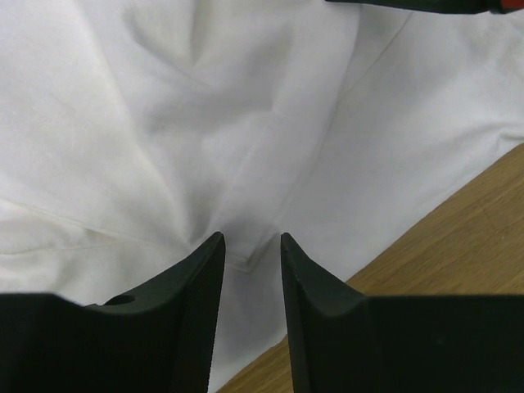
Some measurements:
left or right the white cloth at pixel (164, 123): left
